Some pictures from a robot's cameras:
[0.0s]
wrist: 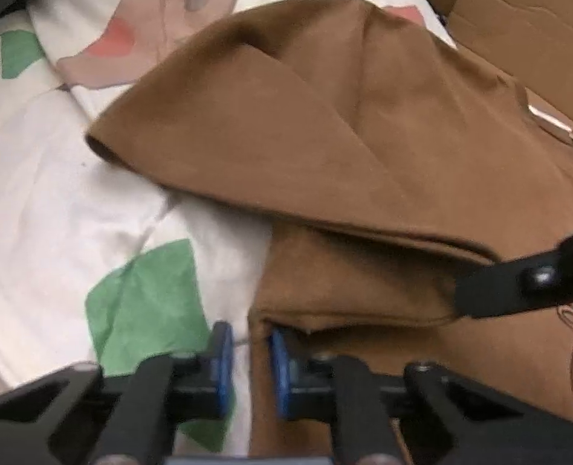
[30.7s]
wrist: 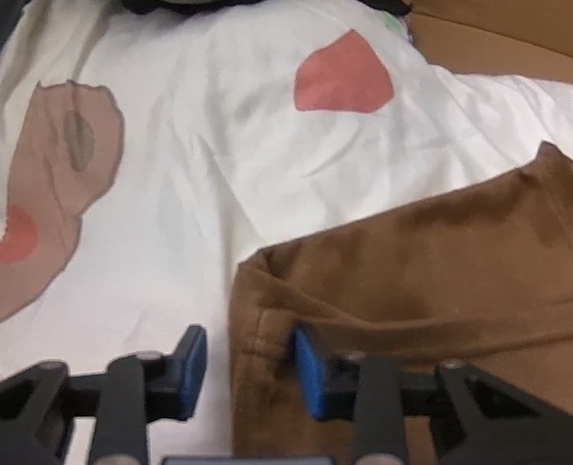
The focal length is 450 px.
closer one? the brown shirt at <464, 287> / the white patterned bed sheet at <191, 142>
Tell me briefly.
The brown shirt, by the look of it.

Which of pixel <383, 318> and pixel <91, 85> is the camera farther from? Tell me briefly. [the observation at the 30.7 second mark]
Pixel <91, 85> is farther.

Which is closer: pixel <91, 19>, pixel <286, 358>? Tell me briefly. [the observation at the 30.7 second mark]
Pixel <286, 358> is closest.

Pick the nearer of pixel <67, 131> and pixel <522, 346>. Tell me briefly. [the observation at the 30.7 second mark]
Pixel <522, 346> is closest.

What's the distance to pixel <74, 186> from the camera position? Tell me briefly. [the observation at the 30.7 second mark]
Looks like 0.219 meters.

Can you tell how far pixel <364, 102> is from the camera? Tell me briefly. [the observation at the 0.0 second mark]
The camera is 0.243 meters from pixel <364, 102>.

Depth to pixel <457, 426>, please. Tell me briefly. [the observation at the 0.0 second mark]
About 0.068 meters from the camera.

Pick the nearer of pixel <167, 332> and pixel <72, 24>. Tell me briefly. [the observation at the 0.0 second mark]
Pixel <167, 332>, it seems.

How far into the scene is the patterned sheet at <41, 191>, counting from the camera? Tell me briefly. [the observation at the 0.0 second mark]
About 0.162 meters.

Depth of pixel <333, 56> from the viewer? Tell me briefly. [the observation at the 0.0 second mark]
0.222 meters, roughly.

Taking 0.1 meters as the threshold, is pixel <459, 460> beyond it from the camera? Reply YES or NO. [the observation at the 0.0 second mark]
NO.

